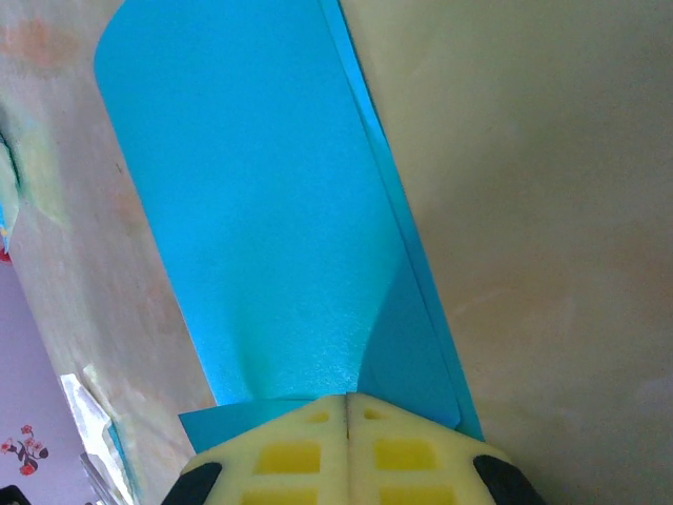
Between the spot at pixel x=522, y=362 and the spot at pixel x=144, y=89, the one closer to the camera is the spot at pixel x=522, y=362.
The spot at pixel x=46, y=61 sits 0.179 metres from the camera.
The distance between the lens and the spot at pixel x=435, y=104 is 0.059 metres.
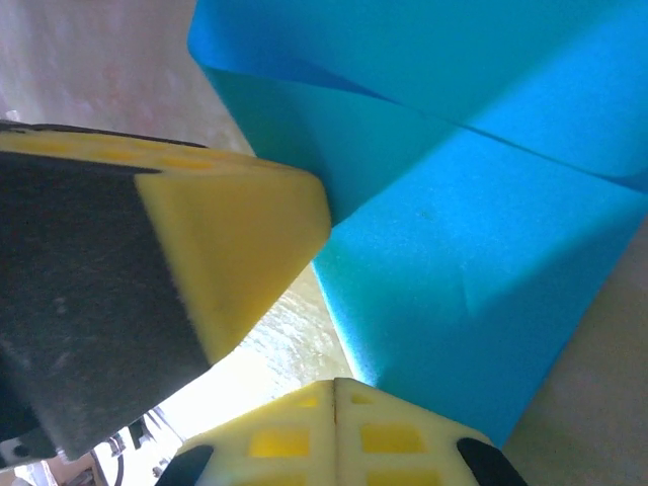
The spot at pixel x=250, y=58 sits 0.090 metres from the camera.
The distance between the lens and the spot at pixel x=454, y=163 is 0.066 metres.
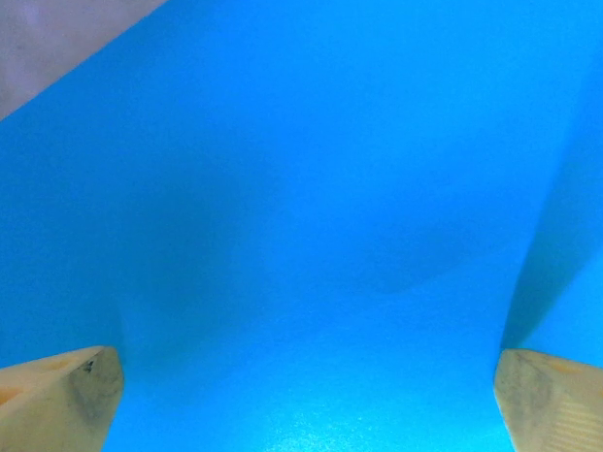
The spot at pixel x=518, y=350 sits 0.088 metres from the camera.
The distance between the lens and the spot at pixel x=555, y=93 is 0.075 metres.
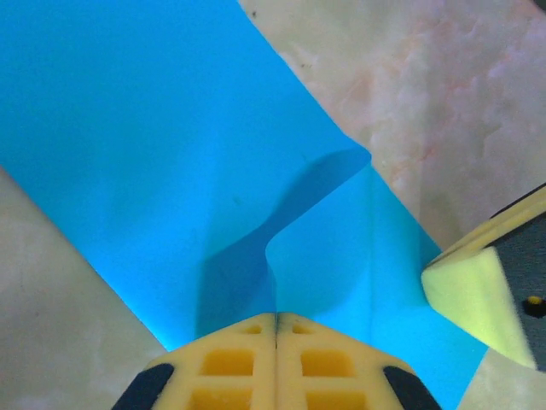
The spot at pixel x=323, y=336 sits 0.076 metres from the camera.
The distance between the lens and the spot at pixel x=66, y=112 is 0.099 metres.
